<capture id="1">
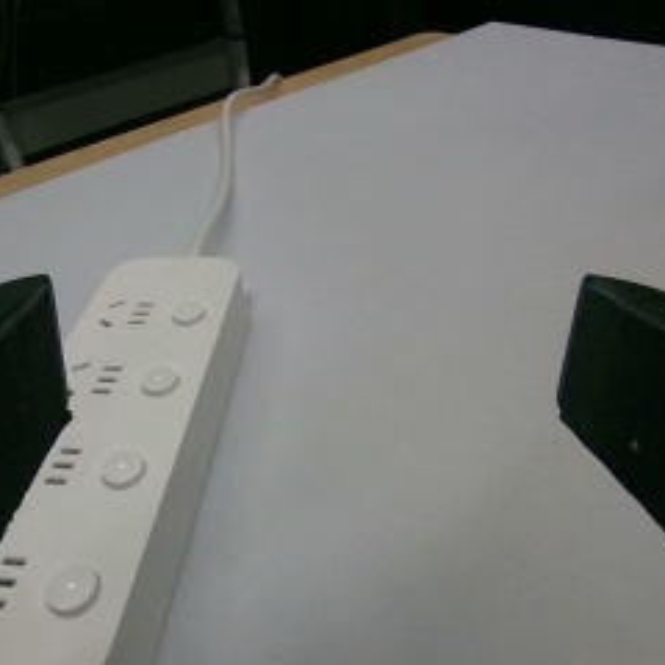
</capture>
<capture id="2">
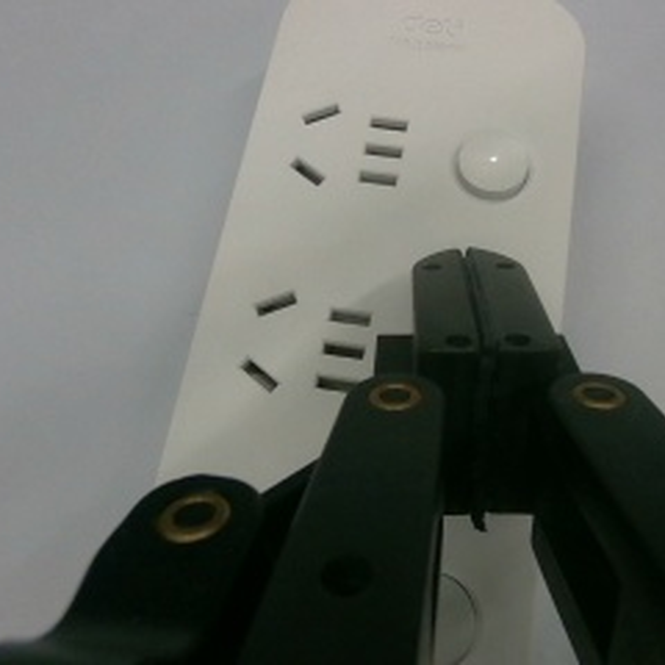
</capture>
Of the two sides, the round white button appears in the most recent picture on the right.
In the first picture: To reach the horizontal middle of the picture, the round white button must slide right.
